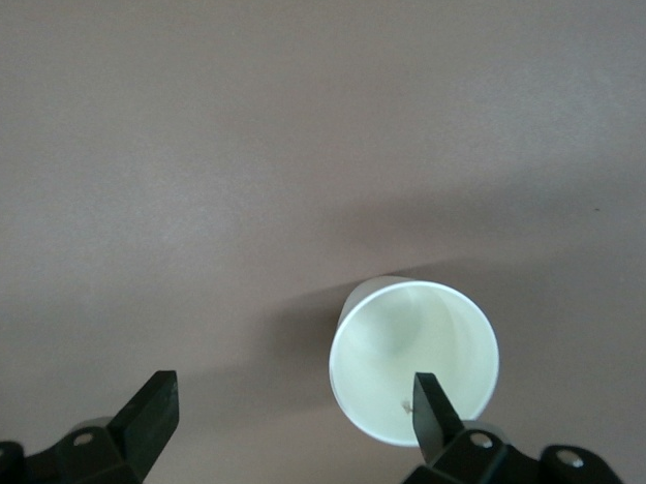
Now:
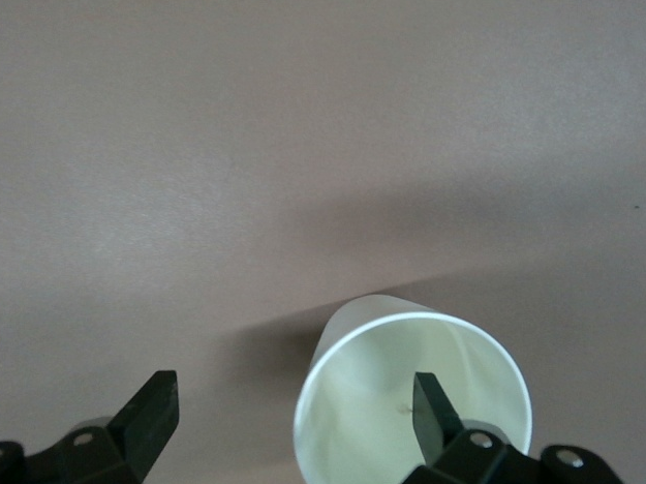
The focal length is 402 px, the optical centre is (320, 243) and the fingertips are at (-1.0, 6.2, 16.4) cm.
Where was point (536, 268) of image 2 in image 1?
[516, 257]
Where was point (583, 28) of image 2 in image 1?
[556, 66]
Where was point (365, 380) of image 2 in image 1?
[377, 345]
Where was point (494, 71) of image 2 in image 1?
[484, 99]
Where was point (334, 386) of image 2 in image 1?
[353, 347]
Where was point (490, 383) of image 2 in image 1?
[472, 342]
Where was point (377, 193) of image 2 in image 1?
[389, 196]
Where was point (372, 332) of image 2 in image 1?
[383, 302]
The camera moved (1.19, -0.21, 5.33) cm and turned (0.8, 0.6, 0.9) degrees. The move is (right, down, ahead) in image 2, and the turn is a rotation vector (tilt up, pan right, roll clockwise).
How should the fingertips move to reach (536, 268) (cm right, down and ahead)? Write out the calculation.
In image 1: (516, 257)
Lens distortion: small
Corrected for the turn = (516, 257) rotated by (-0.8, -0.6, -0.9) degrees = (511, 260)
Disparity in x = 511 - 536 = -25 px
Pixels from centre = 511 - 320 = 191 px
Depth = (focal length * move right - pixels from centre * move ahead) / disparity = (402 * 1.19 - 191 * 5.33) / (-25) = (478.38 - 1018.03) / (-25) = -539.65 / (-25) = 21.6 cm
Right of the camera = (x - centre x) * depth / focal length = (536 - 320) * 21.6 / 402 = 11.6 cm
Down from the camera = (y - centre y) * depth / focal length = (268 - 243) * 21.6 / 402 = 1.3 cm
Offset = (right, down, depth) - fingertips = (11.6, 1.3, 21.6) - (-1.0, 6.2, 16.4) = (12.6, -4.9, 5.2) cm
Would the fingertips close on that exact spot? no
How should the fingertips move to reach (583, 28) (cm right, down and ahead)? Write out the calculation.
In image 1: (556, 66)
Lens distortion: small
Corrected for the turn = (556, 66) rotated by (-0.8, -0.6, -0.9) degrees = (546, 70)
Disparity in y = 70 - 28 = 42 px
Pixels from centre = 70 - 243 = -173 px
Depth = (focal length * move down - pixels from centre * move ahead) / disparity = (402 * (-0.21) - (-173) * 5.33) / 42 = (-84.42 - (-922.09)) / 42 = 837.67 / 42 = 19.9 cm
Right of the camera ~ 13.1 cm
Down from the camera ~ -10.7 cm
Offset = (right, down, depth) - fingertips = (13.1, -10.7, 19.9) - (-1.0, 6.2, 16.4) = (14.1, -16.9, 3.5) cm
Would the fingertips close on that exact spot? no
